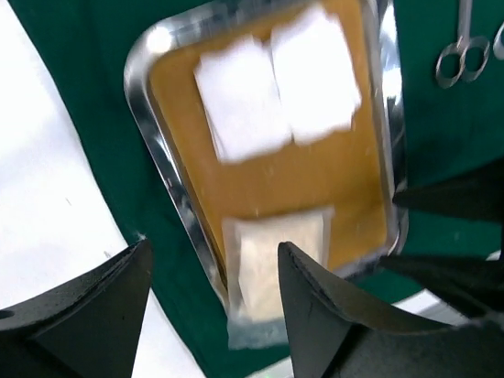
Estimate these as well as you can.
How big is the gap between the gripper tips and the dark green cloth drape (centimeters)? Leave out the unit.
15.6
